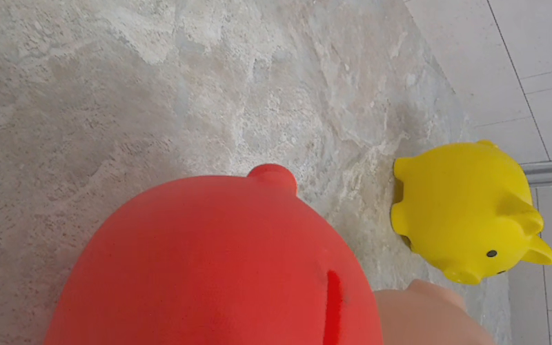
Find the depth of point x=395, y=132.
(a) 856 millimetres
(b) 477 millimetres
(b)
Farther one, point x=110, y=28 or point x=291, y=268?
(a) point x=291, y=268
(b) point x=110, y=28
(b)
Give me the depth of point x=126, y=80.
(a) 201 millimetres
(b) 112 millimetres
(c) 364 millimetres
(a)
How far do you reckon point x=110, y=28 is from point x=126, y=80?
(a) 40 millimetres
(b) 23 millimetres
(b)
